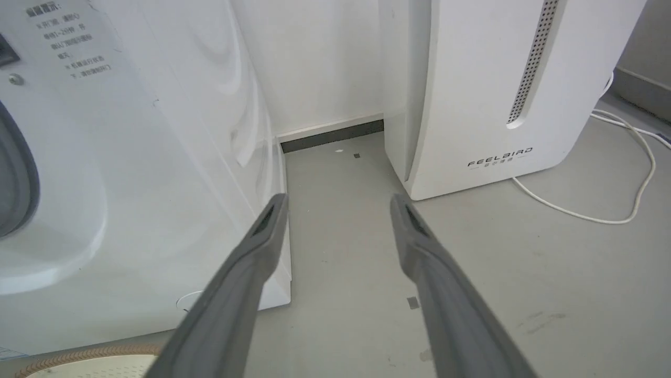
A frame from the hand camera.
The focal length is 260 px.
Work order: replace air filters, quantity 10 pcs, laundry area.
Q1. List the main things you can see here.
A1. Two white appliances, a white cord, a round cream object with a tan rim, gripper fingers, grey floor, white wall

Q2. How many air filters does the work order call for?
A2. The work order calls for 10 pcs of air filters.

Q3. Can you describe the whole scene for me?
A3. Two dark gripper fingers reach over a smooth grey floor with a few small dark marks on it. A white machine with a round dark door stands on the left, and a tall white unit labelled FEELBIRD stands by the wall on the right with a white cord trailing beside it. Part of a round, cream-coloured object with a tan rim shows at the bottom left.

Q4. what depth is the surface at (404, 79) at
Measure in millimetres. Answer in a sentence.
A4. The surface at (404, 79) lies at roughly 446 mm from the camera.

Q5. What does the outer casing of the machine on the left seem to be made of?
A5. Glossy white plastic or painted metal

